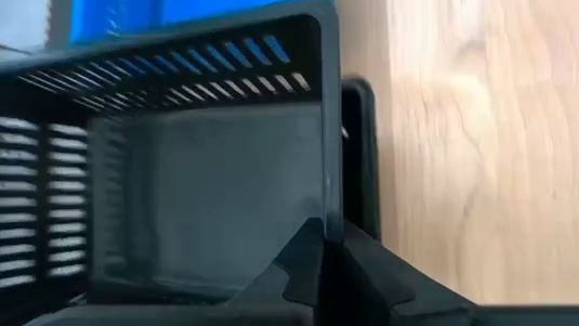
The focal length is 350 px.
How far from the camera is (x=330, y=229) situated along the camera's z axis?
9.1cm

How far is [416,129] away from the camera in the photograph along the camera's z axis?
0.579ft

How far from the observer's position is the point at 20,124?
0.17 meters

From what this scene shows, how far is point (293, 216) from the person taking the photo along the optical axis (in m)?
0.15

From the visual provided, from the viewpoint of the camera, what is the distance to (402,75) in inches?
7.22

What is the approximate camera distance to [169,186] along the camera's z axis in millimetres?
181

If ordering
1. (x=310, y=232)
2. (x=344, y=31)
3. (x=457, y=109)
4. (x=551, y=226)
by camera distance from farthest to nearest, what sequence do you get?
1. (x=344, y=31)
2. (x=457, y=109)
3. (x=551, y=226)
4. (x=310, y=232)

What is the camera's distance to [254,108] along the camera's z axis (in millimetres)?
167

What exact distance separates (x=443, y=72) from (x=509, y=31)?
3.3 centimetres

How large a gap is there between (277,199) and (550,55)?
0.14m

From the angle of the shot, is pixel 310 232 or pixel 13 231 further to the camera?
pixel 13 231

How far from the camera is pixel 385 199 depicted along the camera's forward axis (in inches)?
7.00

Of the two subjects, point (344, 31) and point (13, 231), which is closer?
point (13, 231)

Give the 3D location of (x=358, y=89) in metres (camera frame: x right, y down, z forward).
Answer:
(0.025, -0.026, 0.127)

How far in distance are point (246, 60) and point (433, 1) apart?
0.373ft

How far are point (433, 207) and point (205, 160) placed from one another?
0.375ft

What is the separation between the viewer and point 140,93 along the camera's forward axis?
16.6cm

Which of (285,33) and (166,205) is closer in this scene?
(285,33)

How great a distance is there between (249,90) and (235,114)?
0.02 meters

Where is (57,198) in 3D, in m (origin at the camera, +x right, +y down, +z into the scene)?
(-0.120, 0.019, 0.183)

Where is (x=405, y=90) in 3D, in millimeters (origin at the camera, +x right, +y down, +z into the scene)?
(60, -37, 182)

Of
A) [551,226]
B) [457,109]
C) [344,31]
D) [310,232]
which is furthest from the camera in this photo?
[344,31]

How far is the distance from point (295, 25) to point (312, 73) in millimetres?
28
